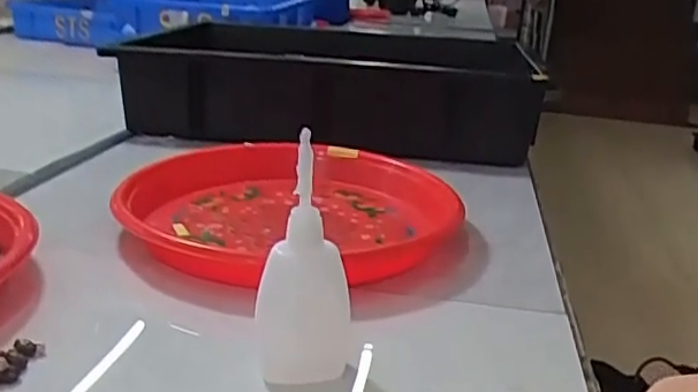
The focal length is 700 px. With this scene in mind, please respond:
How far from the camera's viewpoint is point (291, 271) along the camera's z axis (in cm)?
31.2

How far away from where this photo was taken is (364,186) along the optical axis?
587 mm

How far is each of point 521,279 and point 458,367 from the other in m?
0.122

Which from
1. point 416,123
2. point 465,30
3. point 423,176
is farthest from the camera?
point 465,30

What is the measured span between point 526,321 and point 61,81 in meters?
0.733

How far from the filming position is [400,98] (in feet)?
2.336

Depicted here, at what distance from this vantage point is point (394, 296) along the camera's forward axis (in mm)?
412

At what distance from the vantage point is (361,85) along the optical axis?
0.695 metres

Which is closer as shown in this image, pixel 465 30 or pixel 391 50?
pixel 391 50

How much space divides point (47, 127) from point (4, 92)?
70mm

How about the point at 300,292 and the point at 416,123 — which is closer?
the point at 300,292

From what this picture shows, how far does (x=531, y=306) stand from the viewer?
41.6 cm

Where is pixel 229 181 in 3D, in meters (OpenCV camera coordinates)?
(-0.099, -0.012, 0.580)

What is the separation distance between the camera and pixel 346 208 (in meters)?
0.537

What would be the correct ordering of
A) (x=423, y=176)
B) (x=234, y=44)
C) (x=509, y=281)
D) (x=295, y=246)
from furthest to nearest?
(x=234, y=44) > (x=423, y=176) > (x=509, y=281) > (x=295, y=246)

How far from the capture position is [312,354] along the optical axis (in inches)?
12.73

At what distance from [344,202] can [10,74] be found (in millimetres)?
597

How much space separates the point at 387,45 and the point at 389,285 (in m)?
0.635

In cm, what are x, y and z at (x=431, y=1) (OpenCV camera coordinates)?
(27.0, -63.6, 229.7)

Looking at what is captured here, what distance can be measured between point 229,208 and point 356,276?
14.4 centimetres

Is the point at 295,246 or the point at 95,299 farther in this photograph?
the point at 95,299

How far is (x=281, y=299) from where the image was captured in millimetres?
315

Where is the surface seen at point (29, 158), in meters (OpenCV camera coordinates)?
(-0.459, -0.054, 1.006)
